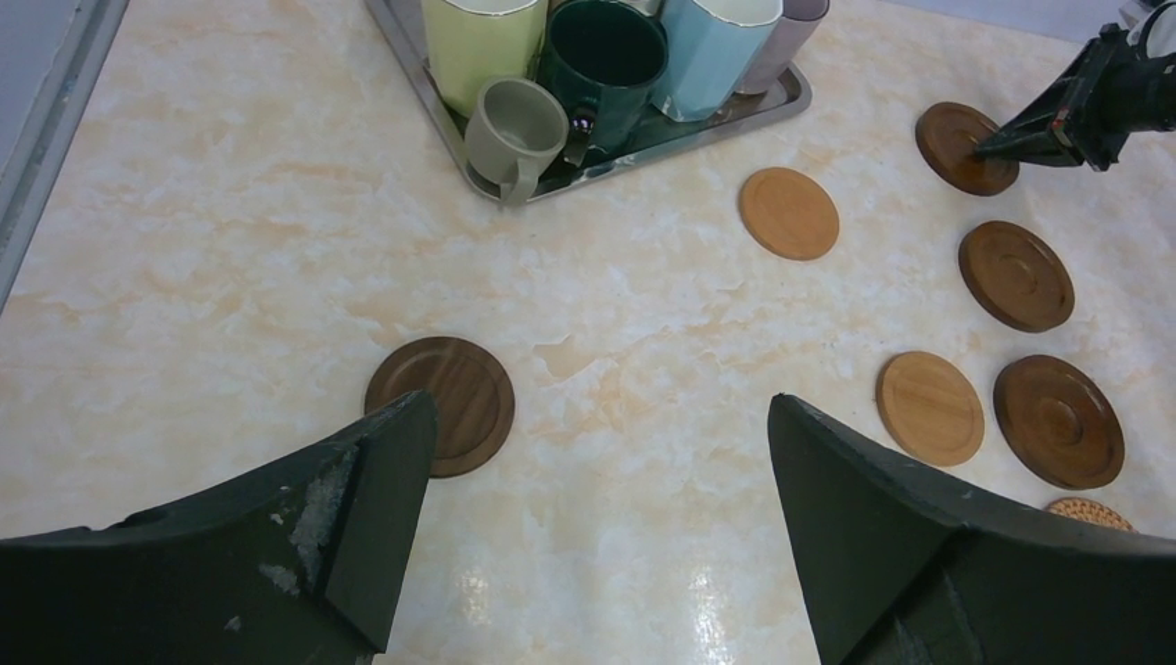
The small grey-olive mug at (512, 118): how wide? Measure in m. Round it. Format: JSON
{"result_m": 0.06}
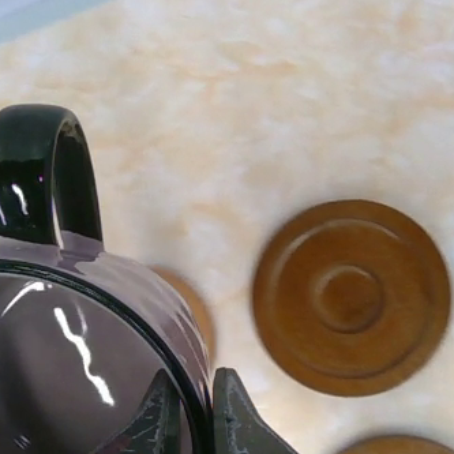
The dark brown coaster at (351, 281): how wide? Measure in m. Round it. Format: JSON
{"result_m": 0.11}
